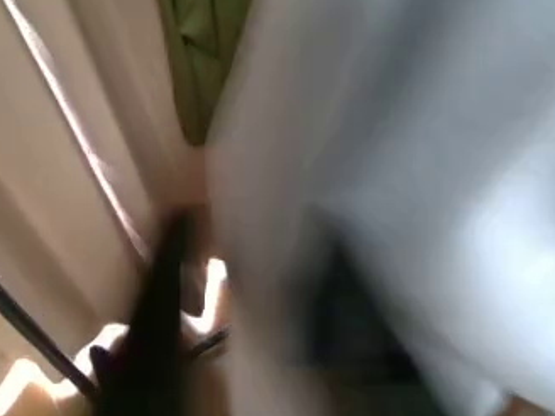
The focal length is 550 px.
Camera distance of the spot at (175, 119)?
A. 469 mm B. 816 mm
B. 816 mm
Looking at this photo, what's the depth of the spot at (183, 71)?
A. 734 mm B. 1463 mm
A. 734 mm
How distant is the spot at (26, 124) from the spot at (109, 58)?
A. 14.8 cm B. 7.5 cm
A. 14.8 cm
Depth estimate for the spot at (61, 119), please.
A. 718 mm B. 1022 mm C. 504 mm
A. 718 mm
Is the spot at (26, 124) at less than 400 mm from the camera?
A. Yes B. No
B. No
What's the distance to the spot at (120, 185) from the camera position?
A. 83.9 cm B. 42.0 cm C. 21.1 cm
A. 83.9 cm
